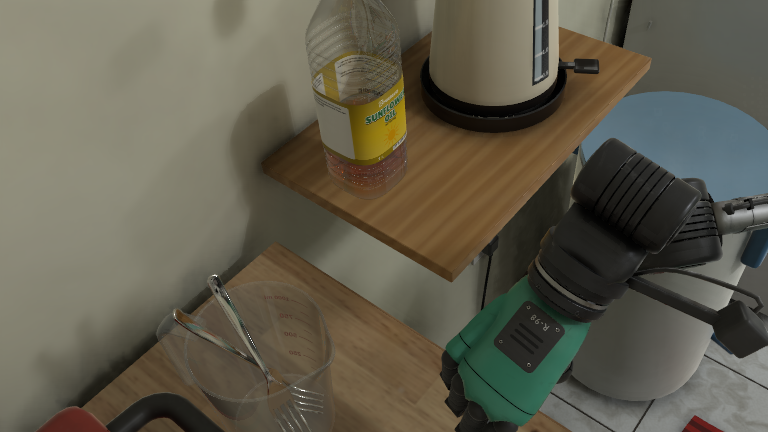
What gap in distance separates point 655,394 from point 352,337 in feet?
3.637

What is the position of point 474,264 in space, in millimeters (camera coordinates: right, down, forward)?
(193, 103, 1523)

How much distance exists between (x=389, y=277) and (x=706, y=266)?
1.873 ft

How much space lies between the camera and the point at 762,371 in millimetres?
1699

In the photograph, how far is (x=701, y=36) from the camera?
4.751ft

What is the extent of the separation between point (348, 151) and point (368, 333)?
0.197 m

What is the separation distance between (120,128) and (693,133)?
1.073 m

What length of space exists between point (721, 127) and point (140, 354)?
1.108m

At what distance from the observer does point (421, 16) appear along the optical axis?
0.975 meters

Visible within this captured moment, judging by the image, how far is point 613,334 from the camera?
1489mm

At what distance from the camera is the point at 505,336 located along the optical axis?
1.622 feet

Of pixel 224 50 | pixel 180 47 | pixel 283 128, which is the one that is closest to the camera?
pixel 180 47

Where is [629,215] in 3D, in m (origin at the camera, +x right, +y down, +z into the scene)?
(0.155, 0.000, 0.451)

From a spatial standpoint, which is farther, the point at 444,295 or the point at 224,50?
the point at 444,295

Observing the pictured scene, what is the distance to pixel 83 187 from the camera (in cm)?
66.4

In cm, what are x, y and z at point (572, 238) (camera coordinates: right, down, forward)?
(12.4, 1.5, 47.0)

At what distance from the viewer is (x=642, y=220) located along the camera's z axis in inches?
17.59

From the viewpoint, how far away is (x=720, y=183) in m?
1.253

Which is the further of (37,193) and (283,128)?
(283,128)

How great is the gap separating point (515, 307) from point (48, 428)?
1.290 feet

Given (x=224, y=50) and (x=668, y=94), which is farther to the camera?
(x=668, y=94)

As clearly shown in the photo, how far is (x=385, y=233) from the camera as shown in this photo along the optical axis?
0.751 metres

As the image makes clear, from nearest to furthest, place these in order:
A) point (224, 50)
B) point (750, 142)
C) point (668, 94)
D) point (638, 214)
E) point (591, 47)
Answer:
point (638, 214), point (224, 50), point (591, 47), point (750, 142), point (668, 94)
